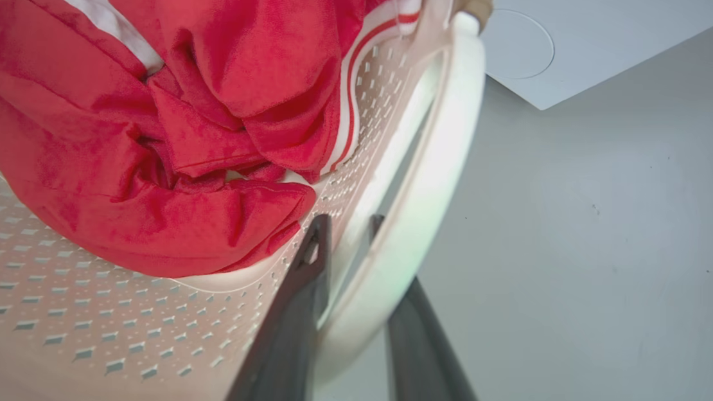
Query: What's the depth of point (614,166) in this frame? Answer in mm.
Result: About 506 mm.
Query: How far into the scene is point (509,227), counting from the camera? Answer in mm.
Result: About 465 mm.
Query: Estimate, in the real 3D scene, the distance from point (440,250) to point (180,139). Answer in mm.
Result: About 356 mm.
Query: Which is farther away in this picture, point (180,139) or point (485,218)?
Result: Point (485,218).
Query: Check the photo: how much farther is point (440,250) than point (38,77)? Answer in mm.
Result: About 260 mm.
